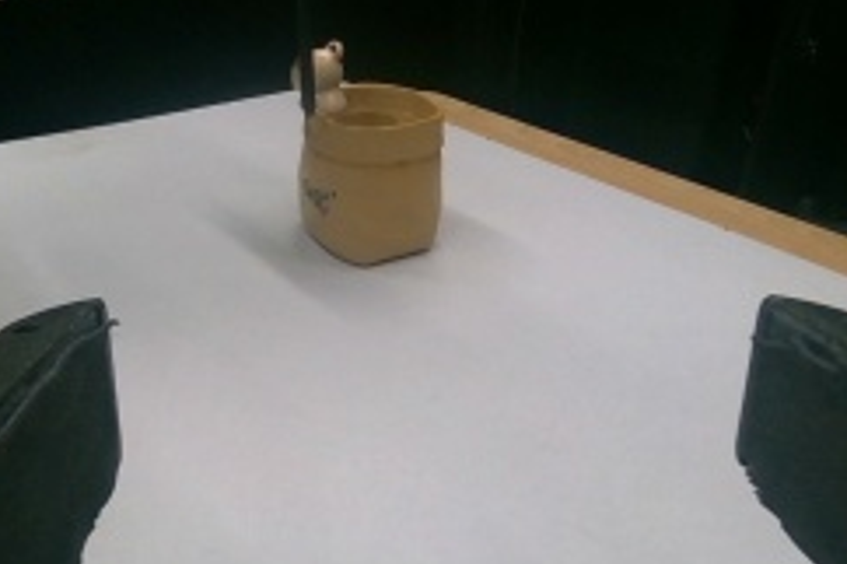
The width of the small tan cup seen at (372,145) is 7.4 centimeters.
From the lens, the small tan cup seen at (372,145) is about 37.2 centimeters away.
